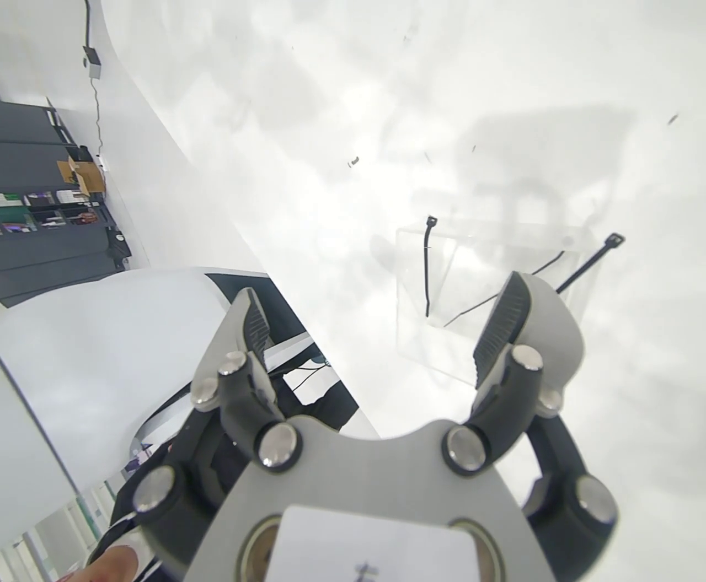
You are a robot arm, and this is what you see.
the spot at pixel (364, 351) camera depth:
26.2cm
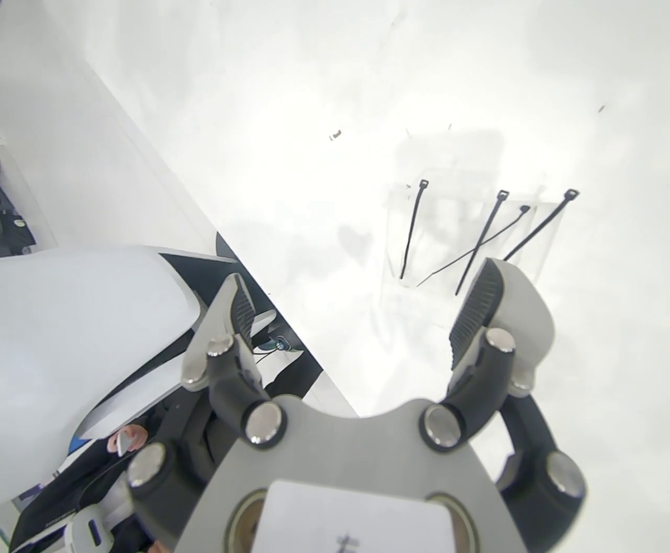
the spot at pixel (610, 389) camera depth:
16.7cm
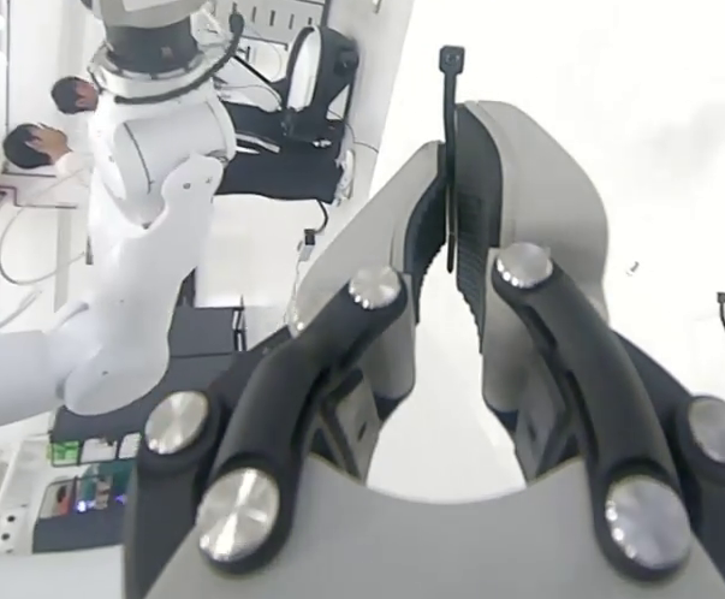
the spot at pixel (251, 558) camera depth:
6.6cm
